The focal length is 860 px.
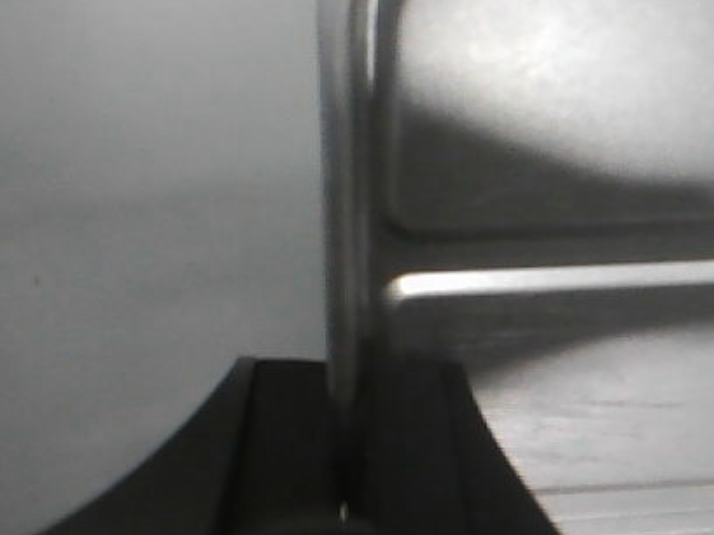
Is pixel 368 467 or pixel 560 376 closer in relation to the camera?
pixel 368 467

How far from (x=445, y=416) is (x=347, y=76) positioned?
0.05 meters

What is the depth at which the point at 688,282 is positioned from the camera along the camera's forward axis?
13.6cm

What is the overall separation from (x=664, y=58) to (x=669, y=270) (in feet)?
0.11

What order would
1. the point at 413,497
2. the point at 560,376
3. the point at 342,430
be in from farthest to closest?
the point at 560,376 > the point at 342,430 > the point at 413,497

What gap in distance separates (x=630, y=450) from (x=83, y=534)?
0.10 meters

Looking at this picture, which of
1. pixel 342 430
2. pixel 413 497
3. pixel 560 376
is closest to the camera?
pixel 413 497

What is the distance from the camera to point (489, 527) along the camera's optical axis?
0.08 meters

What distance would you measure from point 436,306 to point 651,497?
0.195 feet

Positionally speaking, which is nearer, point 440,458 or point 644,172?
point 440,458

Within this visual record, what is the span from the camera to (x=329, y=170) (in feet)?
0.41

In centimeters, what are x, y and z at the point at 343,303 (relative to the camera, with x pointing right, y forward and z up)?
(-0.2, 12.1, -0.5)

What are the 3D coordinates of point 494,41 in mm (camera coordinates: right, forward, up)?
(19, 119, 31)

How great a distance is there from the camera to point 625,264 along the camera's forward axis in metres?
0.13

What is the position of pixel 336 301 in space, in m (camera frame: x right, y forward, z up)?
(-0.003, 0.121, -0.005)

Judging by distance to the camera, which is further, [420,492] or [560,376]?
[560,376]

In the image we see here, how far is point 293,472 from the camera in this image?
96 millimetres

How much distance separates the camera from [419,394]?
11.0 cm

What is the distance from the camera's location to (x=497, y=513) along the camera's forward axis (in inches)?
3.36

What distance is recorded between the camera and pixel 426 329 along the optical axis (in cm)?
12.9

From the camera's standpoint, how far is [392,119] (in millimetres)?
120
